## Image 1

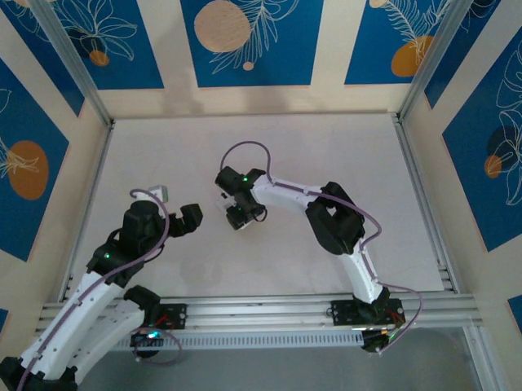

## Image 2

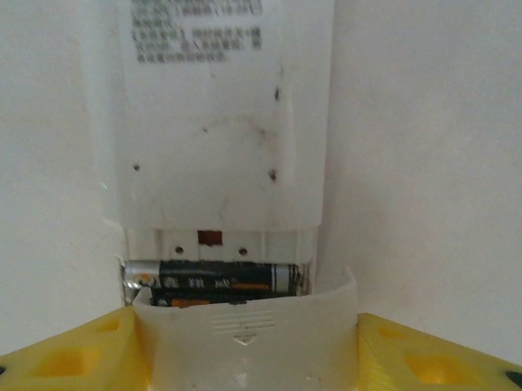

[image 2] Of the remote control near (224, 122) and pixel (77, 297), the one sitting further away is pixel (77, 297).
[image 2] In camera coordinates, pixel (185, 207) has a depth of 0.080 m.
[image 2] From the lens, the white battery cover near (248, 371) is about 0.080 m away.
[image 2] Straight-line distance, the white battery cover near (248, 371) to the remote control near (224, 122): 0.056 m.
